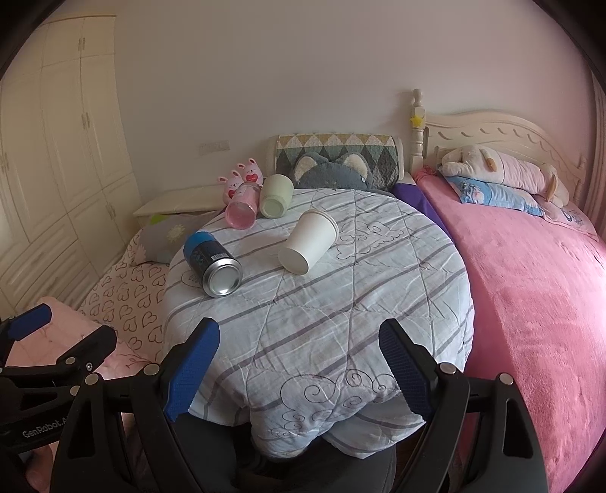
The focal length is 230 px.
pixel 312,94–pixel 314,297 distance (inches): 50.6
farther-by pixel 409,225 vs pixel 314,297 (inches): 5.4
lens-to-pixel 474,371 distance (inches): 16.9
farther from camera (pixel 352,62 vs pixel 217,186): pixel 217,186
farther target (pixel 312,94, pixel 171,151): pixel 171,151
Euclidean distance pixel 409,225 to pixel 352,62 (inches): 44.6
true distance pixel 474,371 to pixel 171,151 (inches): 84.2
